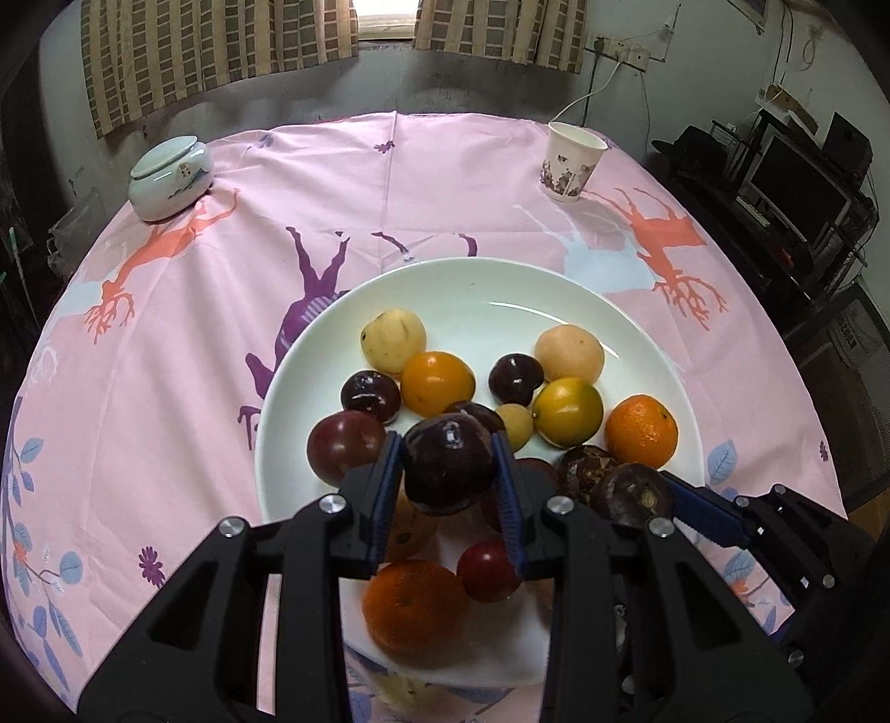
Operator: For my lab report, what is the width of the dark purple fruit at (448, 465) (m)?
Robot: 0.029 m.
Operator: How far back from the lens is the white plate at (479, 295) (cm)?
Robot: 23.6 cm.
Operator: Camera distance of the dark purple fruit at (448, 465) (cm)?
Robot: 10.2 cm.
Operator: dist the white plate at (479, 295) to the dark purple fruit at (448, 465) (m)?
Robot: 0.155 m.
